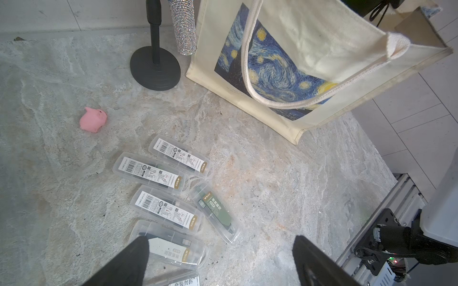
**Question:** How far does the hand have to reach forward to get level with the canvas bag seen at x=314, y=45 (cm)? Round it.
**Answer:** 19 cm.

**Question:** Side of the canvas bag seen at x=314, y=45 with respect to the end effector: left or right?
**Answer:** Right.

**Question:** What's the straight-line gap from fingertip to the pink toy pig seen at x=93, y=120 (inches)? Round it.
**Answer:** 13 in.

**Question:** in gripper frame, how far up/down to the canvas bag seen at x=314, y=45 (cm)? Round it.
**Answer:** 11 cm up.

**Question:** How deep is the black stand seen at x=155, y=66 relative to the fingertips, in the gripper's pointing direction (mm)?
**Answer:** 351 mm.

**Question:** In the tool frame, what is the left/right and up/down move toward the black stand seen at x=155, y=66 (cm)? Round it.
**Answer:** 16 cm left, 8 cm up.

